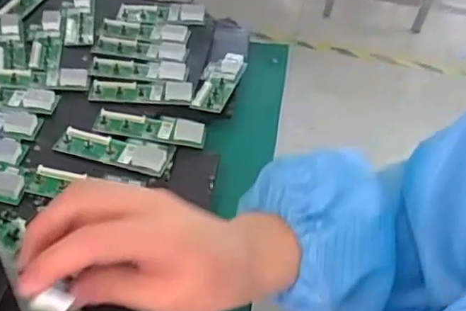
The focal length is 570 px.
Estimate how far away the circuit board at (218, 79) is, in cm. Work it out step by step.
Opposite edges: (232, 53), (206, 113)
Physical size: about 6.5 cm
Size in the image = sqrt((232 - 206)^2 + (113 - 53)^2) = 65 px
Distance from the camera = focal length * physical size / size in the image = 570 * 6.5 / 65 = 57.0 cm
